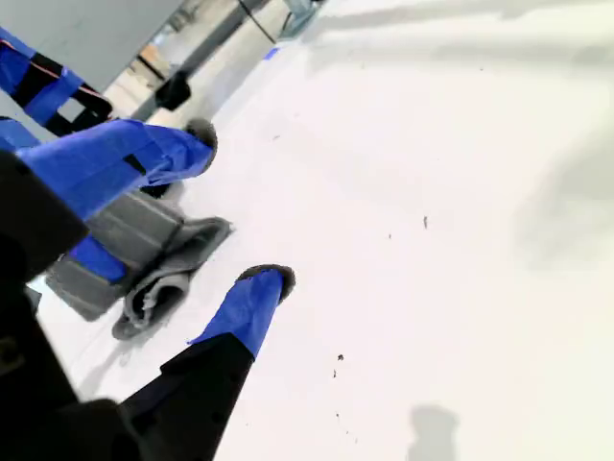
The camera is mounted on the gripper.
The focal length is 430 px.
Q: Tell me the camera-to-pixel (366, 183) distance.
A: 326 mm
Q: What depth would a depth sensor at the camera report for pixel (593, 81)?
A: 242 mm
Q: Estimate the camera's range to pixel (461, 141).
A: 284 mm
